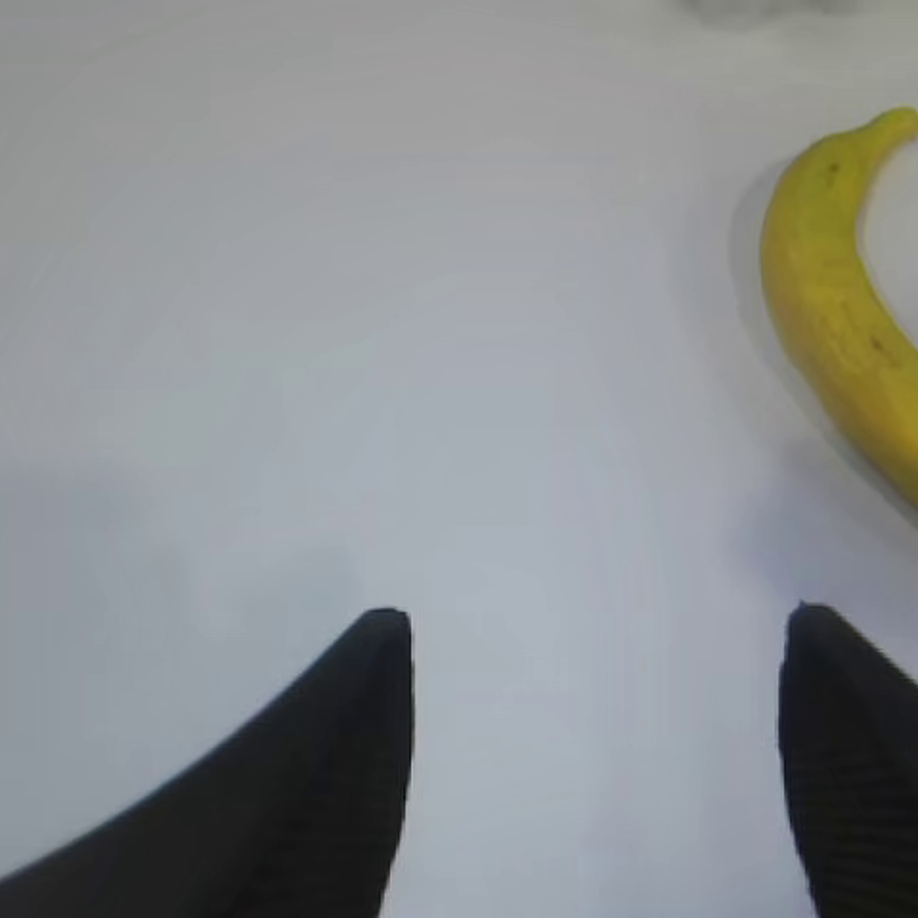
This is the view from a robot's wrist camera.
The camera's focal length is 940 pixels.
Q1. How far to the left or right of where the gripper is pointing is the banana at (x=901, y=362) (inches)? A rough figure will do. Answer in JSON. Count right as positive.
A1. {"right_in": 4}

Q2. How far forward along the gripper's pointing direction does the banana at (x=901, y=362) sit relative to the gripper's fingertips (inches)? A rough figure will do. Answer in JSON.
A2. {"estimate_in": 9}

